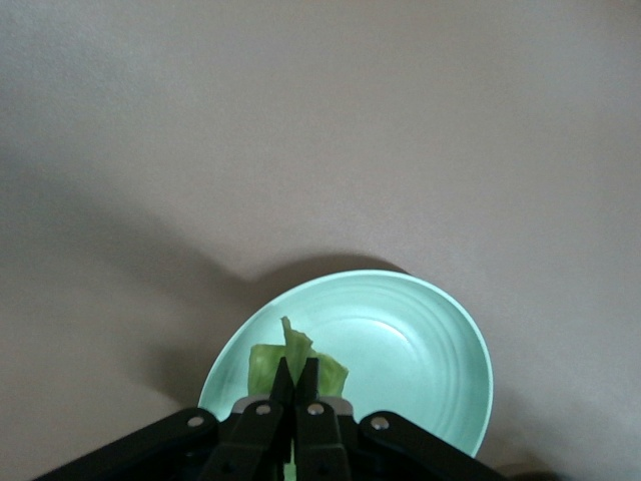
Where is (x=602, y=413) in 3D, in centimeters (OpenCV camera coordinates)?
(24.2, 14.6, 33.5)

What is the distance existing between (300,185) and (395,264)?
8.3 centimetres

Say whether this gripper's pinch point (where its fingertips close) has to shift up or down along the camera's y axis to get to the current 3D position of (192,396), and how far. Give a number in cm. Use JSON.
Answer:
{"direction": "down", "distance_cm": 3.3}

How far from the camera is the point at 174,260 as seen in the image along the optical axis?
226mm

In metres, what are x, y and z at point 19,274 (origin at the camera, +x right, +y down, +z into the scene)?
(-0.164, 0.016, 0.208)

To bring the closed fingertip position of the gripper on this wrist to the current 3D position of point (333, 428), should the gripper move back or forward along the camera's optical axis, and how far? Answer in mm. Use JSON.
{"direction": "back", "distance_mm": 57}

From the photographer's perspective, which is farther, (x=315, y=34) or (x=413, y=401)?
(x=413, y=401)

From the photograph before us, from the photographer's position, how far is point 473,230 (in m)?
0.272

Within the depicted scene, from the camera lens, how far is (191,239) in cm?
22.7

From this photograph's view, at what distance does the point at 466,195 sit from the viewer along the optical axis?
26.5 cm

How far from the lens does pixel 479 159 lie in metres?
0.263

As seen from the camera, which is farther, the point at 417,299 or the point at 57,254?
the point at 417,299

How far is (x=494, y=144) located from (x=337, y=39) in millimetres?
126

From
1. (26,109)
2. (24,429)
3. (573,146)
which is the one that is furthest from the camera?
(573,146)

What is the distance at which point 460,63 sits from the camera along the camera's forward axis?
24.7cm

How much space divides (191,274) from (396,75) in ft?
0.569

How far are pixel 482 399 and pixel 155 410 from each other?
217 millimetres

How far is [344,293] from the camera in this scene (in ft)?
0.803

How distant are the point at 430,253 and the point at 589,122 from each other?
152mm

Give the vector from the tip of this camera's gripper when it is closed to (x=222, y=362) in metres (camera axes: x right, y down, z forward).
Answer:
(-0.046, 0.004, 0.053)

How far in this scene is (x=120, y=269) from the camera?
0.220 m

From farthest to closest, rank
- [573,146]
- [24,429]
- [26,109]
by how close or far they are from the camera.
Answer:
[573,146], [24,429], [26,109]

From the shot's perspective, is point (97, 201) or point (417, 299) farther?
point (417, 299)

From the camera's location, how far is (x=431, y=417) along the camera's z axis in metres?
0.284

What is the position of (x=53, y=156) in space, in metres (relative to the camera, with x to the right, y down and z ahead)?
(-0.142, -0.046, 0.202)

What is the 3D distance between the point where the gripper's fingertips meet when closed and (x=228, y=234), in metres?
0.106

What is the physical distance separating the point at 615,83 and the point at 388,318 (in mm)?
235
